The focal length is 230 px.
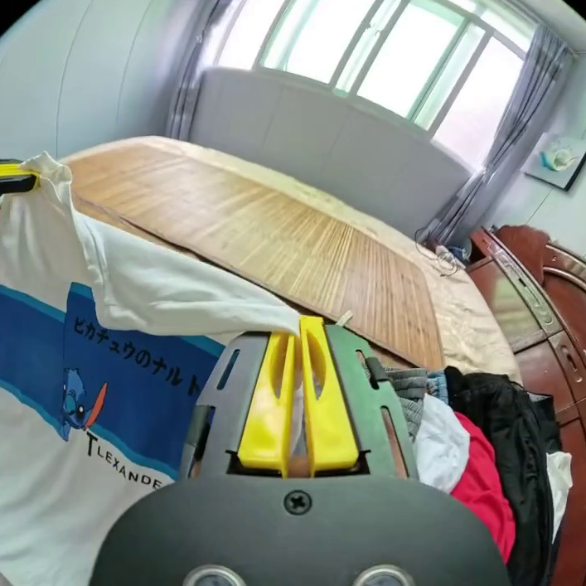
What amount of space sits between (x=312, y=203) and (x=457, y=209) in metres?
1.358

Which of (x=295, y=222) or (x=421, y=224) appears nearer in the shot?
(x=295, y=222)

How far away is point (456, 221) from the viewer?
1.576m

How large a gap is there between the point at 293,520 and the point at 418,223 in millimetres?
2082

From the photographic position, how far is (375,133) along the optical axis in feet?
4.795

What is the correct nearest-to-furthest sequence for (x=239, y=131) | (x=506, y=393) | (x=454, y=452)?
(x=454, y=452), (x=506, y=393), (x=239, y=131)

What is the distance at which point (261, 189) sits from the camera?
0.964 metres

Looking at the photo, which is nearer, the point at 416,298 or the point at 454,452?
the point at 454,452

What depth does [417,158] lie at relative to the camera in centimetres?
147.6

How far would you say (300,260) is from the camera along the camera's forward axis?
63.4 centimetres

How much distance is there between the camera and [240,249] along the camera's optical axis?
0.582 m

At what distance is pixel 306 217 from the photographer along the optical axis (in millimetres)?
888

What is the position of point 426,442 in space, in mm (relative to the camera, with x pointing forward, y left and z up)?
(283, -217, -235)

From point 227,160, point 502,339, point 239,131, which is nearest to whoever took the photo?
point 502,339

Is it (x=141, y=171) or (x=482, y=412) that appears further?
(x=141, y=171)

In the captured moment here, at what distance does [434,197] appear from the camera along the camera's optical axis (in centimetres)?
158.2

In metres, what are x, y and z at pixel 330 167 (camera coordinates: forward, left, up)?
(1.682, -0.279, 0.995)

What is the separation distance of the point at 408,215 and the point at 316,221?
4.045ft

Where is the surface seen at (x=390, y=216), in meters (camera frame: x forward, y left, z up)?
(1.759, -0.788, 0.642)

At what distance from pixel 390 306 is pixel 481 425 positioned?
40.5cm

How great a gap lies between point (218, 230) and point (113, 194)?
0.408 m

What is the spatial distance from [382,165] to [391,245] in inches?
37.47

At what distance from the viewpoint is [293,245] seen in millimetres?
683
